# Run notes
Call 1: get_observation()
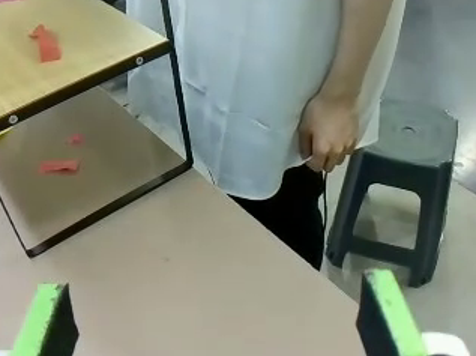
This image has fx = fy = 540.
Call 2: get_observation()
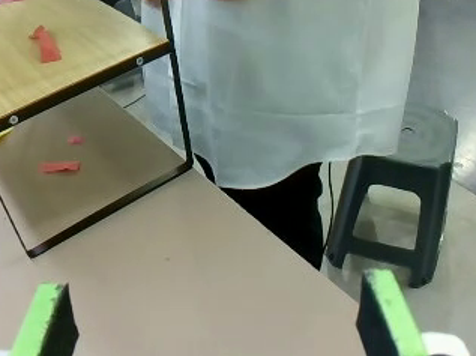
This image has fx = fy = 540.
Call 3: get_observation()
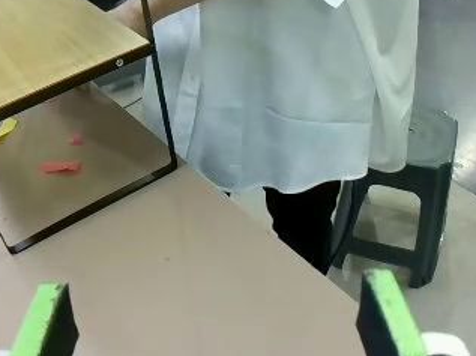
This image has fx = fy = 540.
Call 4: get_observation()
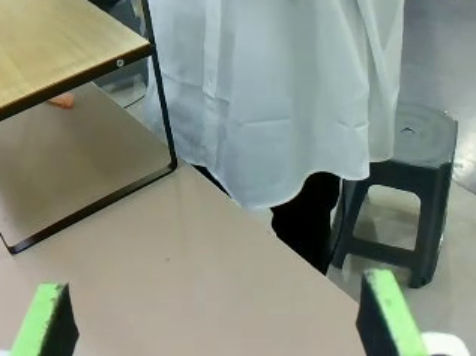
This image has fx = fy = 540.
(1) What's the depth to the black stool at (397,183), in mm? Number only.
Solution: 1354
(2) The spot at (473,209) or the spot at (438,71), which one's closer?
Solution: spot at (473,209)
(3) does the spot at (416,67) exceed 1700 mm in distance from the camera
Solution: Yes
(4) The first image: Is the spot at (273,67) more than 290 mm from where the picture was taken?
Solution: Yes
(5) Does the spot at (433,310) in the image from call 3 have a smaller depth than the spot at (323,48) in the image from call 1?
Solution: No
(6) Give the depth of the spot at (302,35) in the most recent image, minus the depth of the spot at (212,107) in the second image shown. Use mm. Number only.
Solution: -158
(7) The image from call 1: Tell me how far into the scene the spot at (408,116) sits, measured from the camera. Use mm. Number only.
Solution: 1416
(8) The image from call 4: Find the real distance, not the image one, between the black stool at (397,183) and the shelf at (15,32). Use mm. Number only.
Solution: 1055
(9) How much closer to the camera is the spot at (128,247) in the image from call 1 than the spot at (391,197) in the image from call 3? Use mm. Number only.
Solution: 1207
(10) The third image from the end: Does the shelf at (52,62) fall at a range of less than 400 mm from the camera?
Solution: No
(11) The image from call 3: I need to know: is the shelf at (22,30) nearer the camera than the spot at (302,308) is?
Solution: No
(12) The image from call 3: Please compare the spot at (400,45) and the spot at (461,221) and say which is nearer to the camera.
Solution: spot at (400,45)
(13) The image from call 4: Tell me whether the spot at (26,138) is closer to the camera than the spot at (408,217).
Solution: Yes
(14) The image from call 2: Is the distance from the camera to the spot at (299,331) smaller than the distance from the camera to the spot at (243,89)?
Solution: Yes
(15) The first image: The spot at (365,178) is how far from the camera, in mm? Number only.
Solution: 1364
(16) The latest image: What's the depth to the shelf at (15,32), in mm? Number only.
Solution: 544
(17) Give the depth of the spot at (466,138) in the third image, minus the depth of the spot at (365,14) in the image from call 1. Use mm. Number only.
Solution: 1320
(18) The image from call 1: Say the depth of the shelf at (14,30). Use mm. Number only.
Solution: 544
